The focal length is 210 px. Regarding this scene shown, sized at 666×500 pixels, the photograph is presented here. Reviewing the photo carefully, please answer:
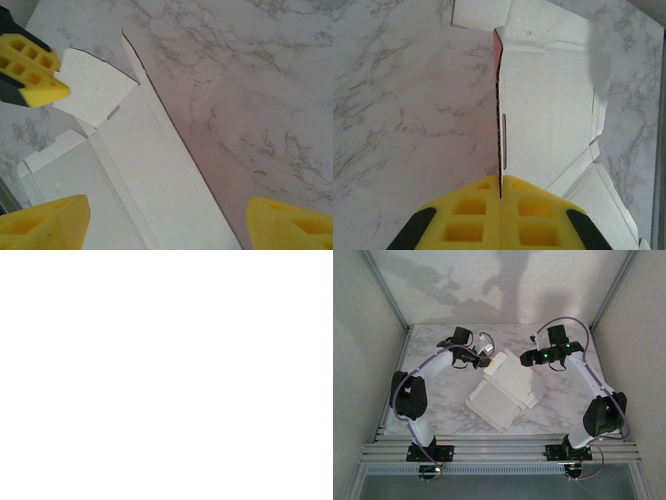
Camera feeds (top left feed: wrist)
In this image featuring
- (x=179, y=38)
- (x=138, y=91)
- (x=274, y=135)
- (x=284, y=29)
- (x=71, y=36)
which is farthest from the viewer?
(x=71, y=36)

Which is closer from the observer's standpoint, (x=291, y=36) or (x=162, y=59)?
(x=291, y=36)

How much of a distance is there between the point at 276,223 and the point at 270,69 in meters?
0.26

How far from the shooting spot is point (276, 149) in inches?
10.16

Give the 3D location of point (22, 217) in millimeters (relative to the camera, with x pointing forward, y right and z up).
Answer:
(71, -51, -32)

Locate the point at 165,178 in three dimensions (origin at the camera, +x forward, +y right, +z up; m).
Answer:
(0.196, -0.001, -0.049)

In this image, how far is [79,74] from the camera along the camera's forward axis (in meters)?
0.17

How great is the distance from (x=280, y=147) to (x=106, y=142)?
0.22 metres

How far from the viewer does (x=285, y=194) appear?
244 mm

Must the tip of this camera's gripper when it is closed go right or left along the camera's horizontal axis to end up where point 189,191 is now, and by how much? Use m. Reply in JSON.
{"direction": "right", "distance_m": 0.019}

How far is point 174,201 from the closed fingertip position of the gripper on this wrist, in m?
0.11

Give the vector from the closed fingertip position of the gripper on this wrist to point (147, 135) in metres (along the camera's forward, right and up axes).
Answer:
(0.094, -0.017, 0.028)

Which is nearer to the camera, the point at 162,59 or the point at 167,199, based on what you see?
the point at 167,199

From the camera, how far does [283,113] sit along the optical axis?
26.2 cm

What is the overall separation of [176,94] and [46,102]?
7.57 inches

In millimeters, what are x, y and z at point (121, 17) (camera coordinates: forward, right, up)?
(420, -93, 226)

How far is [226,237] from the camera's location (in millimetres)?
170

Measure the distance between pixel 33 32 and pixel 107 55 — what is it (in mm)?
293

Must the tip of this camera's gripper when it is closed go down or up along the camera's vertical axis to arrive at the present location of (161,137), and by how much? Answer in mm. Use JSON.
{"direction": "up", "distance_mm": 27}

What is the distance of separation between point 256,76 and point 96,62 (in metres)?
0.22

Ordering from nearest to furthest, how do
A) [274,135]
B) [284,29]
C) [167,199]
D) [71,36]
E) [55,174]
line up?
1. [167,199]
2. [274,135]
3. [284,29]
4. [55,174]
5. [71,36]

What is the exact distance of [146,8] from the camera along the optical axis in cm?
39.6

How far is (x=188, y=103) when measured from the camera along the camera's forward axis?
12.59 inches

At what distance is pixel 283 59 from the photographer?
275mm

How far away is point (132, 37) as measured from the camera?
15.57 inches

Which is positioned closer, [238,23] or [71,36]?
[238,23]

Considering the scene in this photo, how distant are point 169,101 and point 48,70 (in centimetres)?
18.8
